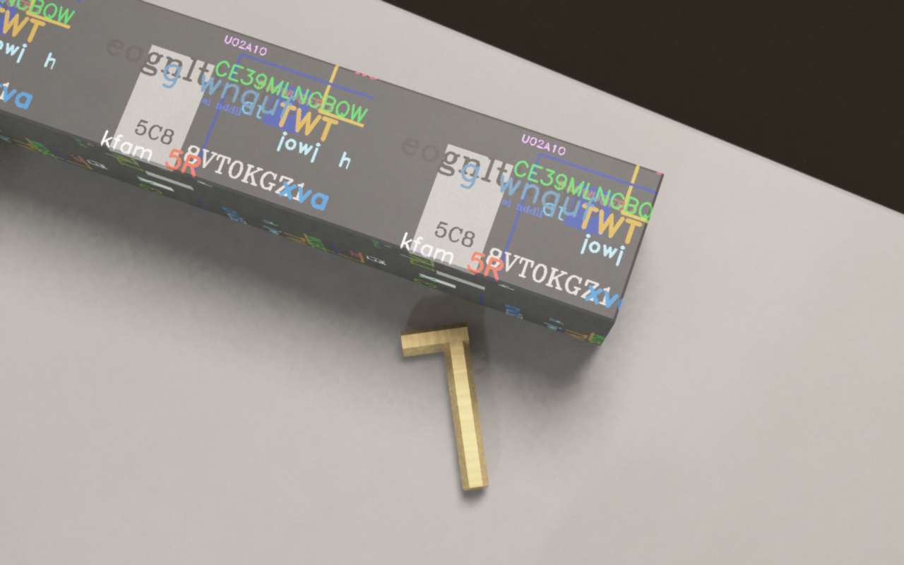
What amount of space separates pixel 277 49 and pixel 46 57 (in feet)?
0.209

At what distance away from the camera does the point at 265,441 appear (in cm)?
38.9

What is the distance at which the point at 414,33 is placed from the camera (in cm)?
41.4

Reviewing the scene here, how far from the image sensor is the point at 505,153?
1.195 ft

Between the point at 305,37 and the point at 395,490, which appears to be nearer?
the point at 395,490

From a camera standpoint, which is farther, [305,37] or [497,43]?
[497,43]

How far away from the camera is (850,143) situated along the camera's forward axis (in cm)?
108.1

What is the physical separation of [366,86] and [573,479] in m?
0.125

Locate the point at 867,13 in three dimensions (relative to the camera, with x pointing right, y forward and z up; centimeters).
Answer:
(27.0, 87.7, 17.5)

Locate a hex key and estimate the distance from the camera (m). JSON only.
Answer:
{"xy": [459, 394], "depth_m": 0.385}

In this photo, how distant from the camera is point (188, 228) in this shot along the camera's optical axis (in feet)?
1.320

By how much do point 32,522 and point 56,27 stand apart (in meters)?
0.140

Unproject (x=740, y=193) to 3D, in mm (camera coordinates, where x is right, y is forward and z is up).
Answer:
(86, 403, 26)

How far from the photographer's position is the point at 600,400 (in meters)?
0.391

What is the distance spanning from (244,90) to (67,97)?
48mm

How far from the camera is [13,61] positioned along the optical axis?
371mm

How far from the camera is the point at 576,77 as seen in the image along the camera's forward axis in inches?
47.13

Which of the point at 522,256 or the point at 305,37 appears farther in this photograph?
the point at 305,37
